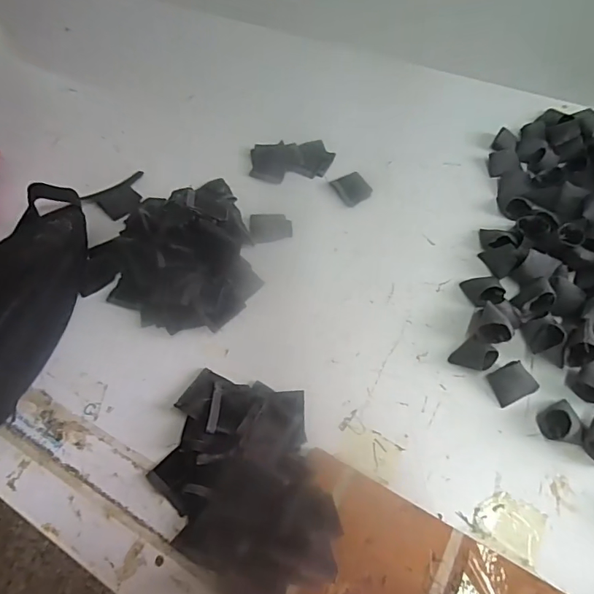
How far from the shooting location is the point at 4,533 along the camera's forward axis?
116.9 cm

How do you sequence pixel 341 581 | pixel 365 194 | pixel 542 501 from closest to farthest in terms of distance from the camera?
pixel 341 581 → pixel 542 501 → pixel 365 194

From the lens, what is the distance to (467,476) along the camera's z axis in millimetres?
413

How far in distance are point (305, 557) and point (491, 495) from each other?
175mm

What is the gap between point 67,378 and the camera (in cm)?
49.1

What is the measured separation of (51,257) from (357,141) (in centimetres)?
45.4

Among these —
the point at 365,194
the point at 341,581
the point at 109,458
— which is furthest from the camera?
the point at 365,194

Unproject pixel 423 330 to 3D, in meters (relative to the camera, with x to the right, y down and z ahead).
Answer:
(0.142, 0.037, 0.501)

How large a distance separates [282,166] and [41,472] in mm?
486

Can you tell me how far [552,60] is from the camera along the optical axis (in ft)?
3.917

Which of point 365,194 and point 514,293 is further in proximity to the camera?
point 365,194

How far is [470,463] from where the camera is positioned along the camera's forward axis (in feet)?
1.376

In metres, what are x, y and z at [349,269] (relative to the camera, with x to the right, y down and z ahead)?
(0.065, -0.034, 0.552)

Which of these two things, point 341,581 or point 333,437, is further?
point 333,437

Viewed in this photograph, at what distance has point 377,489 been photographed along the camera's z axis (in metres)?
0.398

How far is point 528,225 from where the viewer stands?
543mm

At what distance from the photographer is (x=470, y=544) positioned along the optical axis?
371 mm

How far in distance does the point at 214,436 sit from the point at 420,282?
297mm

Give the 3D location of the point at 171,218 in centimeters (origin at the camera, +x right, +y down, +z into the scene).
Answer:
(-13.9, -8.7, 49.6)

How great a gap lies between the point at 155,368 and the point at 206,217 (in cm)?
17.5

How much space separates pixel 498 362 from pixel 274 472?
0.852 ft

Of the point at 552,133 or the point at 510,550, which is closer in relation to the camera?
the point at 510,550

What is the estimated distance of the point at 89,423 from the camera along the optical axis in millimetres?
459
